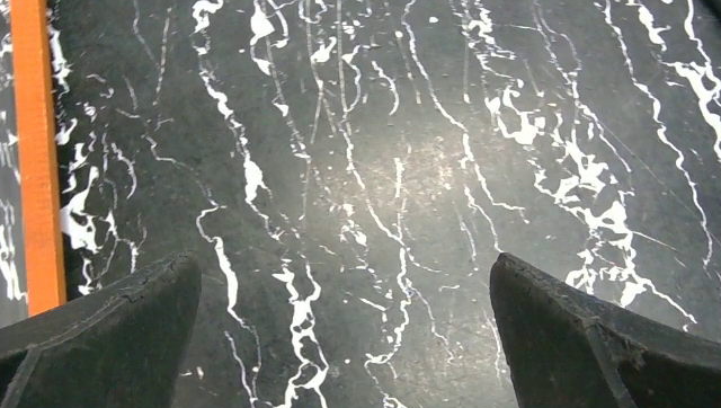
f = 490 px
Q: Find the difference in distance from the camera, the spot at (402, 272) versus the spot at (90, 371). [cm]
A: About 24.2 cm
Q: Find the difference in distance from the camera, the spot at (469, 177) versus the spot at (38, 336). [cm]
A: About 25.5 cm
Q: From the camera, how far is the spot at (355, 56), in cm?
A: About 34.0 cm
